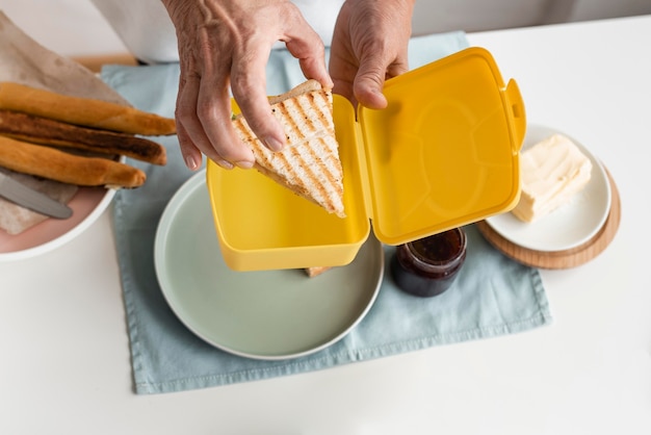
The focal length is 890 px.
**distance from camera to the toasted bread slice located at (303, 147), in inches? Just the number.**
31.7

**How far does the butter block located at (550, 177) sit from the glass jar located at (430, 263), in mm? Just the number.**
170

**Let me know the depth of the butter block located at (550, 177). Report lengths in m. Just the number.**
0.927

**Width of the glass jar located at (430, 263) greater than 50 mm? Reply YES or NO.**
YES.

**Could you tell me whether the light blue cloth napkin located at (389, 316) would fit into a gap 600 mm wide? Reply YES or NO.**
YES.

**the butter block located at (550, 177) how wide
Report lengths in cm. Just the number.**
7.0

